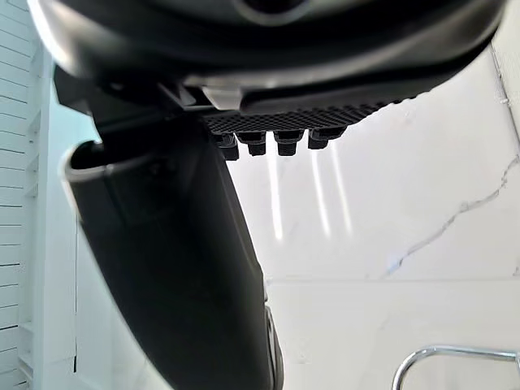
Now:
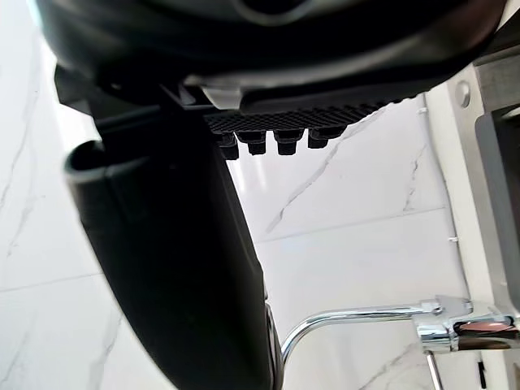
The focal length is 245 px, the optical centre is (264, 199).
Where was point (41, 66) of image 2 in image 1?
hidden
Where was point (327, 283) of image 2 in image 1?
[431, 327]
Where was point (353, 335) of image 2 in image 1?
[451, 374]
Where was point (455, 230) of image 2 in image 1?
out of view
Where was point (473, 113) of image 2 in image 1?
out of view
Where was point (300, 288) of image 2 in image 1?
[406, 326]
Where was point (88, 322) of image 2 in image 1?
hidden
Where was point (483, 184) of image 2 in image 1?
out of view
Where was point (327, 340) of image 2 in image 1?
[426, 375]
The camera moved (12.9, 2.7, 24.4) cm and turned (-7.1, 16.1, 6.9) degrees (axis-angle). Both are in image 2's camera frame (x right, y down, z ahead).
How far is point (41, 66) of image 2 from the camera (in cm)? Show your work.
Same point in image 1: hidden, so can't triangulate
Depth ≈ 58.2 cm
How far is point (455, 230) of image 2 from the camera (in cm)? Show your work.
Same point in image 1: out of view, so can't triangulate
Depth ≈ 40.5 cm
